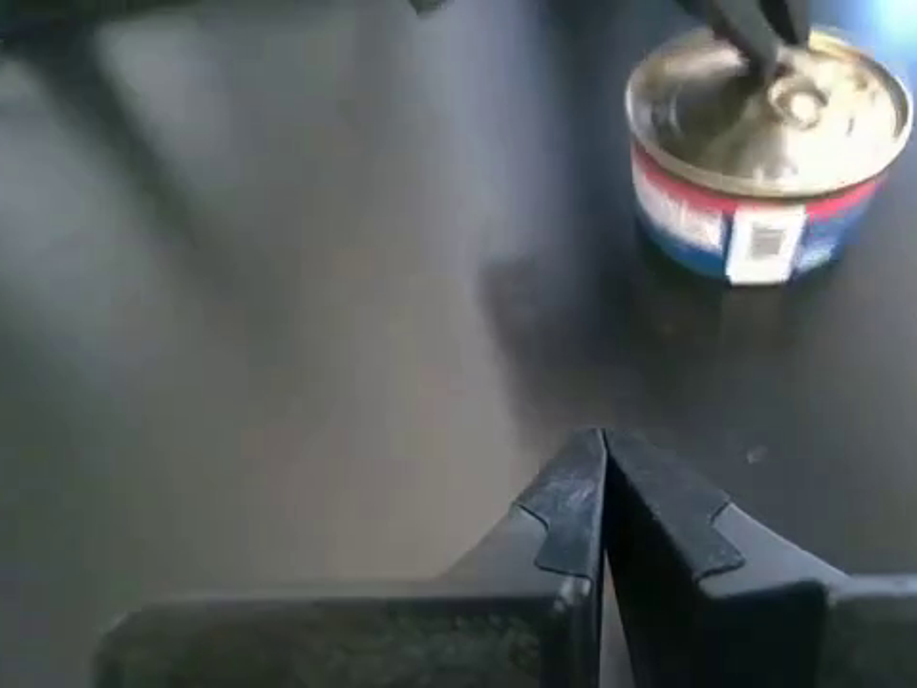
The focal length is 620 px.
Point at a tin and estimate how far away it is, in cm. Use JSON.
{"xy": [770, 155], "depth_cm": 18.1}
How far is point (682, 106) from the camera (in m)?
0.196
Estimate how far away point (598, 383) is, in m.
0.191
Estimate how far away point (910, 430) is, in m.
0.172
